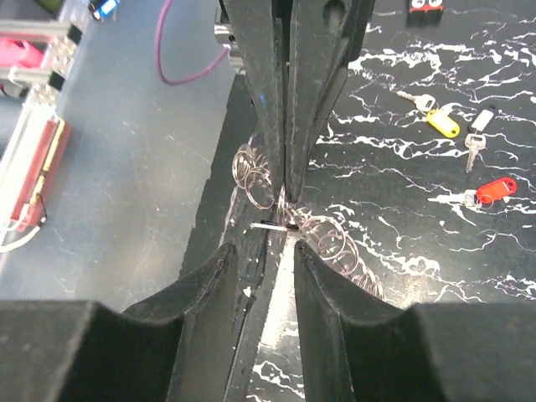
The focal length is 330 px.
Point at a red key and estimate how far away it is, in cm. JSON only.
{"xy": [490, 193], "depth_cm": 41.5}
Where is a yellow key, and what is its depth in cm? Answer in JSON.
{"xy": [440, 121], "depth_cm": 44.9}
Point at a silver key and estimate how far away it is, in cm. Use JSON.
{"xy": [475, 141], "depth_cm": 43.4}
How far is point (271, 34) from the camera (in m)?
0.12
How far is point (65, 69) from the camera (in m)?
0.68
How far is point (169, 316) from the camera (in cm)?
6.6
